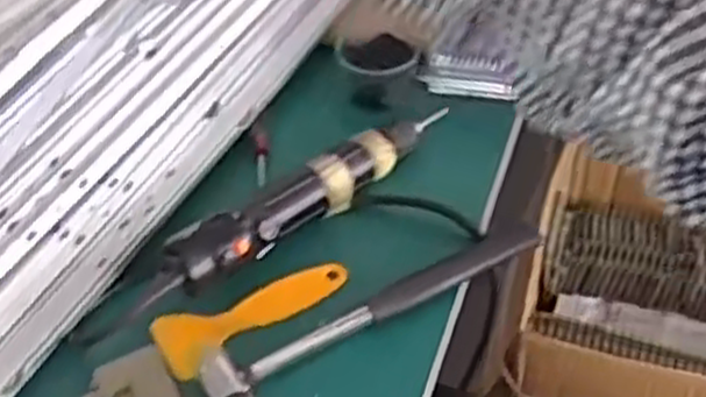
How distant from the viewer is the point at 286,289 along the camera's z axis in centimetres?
61.5

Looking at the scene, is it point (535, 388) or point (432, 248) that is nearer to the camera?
point (432, 248)

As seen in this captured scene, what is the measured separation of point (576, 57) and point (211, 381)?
0.287 metres

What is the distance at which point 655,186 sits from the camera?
1.348 feet

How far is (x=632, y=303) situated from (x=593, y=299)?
0.035 meters

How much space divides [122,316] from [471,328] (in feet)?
1.978

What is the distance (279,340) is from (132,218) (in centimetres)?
13.5

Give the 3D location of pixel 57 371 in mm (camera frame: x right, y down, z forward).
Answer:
(-183, 107, 575)

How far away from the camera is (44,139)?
1.977 feet

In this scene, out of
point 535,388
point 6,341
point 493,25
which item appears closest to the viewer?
point 493,25

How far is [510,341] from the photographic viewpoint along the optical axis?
0.720 m

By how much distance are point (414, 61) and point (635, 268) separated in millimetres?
302

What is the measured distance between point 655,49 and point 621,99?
0.025 m

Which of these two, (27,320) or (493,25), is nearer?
(493,25)

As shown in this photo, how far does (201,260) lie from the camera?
0.583 metres

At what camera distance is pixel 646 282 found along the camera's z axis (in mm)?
845

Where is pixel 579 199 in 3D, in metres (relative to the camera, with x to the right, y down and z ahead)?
(0.215, 0.001, 0.870)

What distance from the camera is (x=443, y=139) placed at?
2.354 ft

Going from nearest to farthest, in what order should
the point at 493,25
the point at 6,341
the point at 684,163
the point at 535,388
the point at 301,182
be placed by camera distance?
the point at 684,163
the point at 493,25
the point at 6,341
the point at 301,182
the point at 535,388

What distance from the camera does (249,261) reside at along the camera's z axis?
2.036ft

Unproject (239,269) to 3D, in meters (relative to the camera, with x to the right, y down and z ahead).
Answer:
(-0.076, 0.047, 0.618)

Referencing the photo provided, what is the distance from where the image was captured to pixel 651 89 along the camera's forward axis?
1.263 ft

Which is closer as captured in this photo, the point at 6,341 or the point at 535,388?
the point at 6,341
